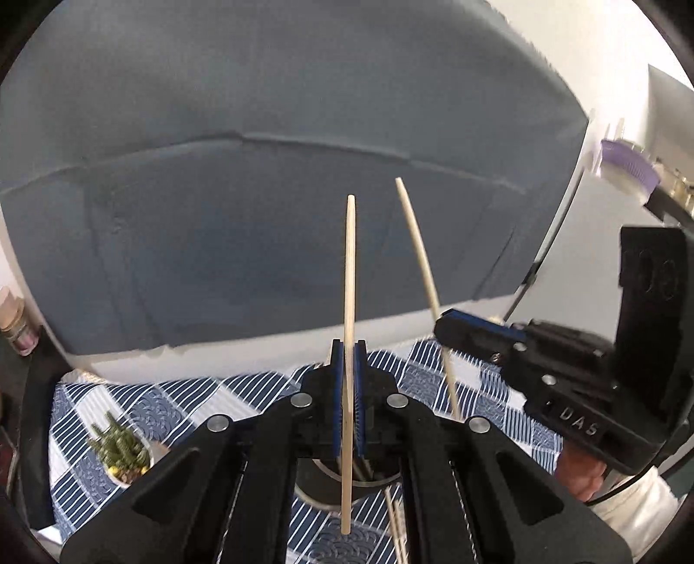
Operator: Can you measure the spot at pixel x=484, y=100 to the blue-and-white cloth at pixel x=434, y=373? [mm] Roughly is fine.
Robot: Straight line: 471 mm.
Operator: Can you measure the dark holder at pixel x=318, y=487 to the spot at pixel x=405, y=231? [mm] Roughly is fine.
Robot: Straight line: 360 mm.
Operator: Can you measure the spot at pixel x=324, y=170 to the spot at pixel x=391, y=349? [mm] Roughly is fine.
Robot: Straight line: 337 mm.
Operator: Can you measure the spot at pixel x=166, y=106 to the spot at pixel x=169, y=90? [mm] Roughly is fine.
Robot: Straight line: 17 mm.
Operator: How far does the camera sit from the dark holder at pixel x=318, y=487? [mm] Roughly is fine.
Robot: The dark holder at pixel x=318, y=487 sits about 194 mm away.
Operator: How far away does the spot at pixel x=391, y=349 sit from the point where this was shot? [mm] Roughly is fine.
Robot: Its depth is about 481 mm.
